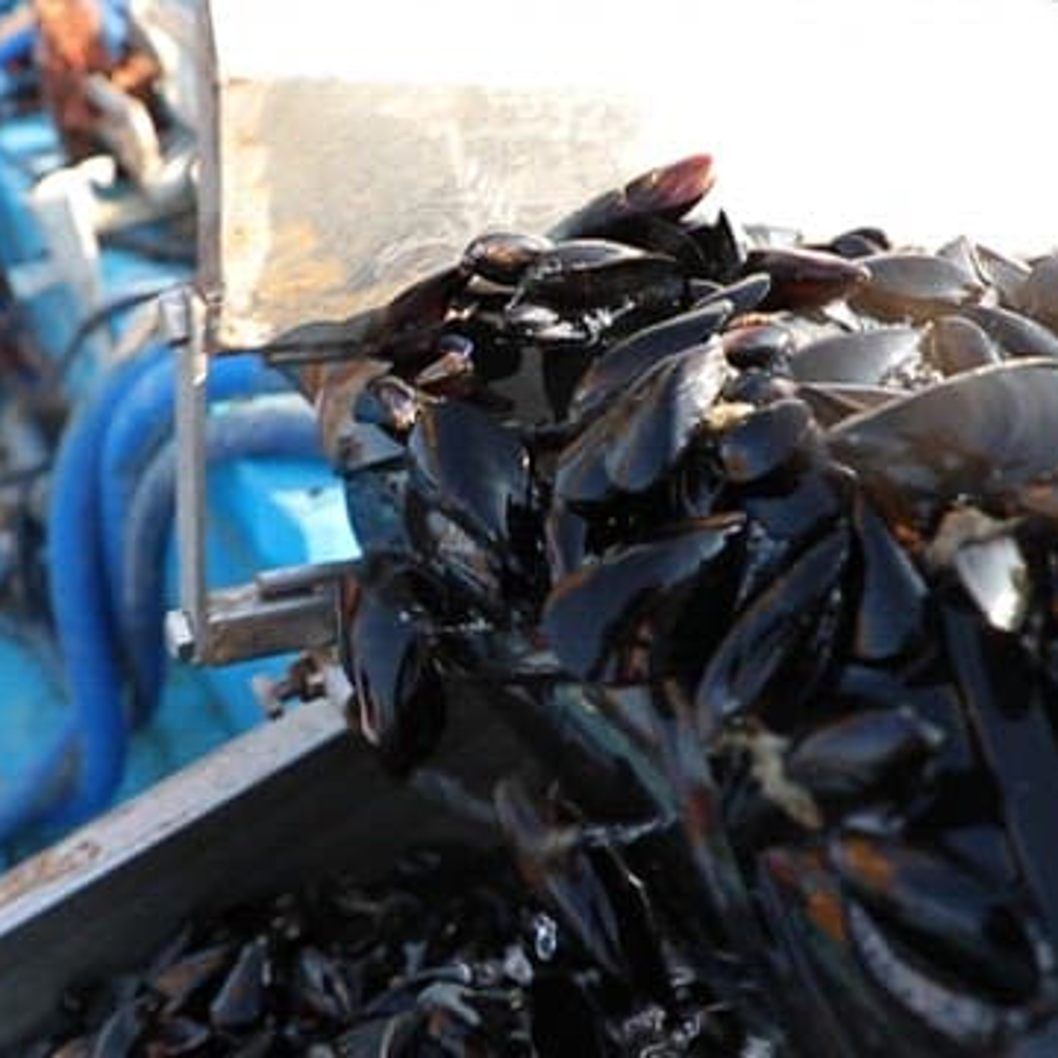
the metal bracket at (274, 589) observed depth: 0.795 metres
the metal bracket at (274, 589) physical width: 0.075 metres
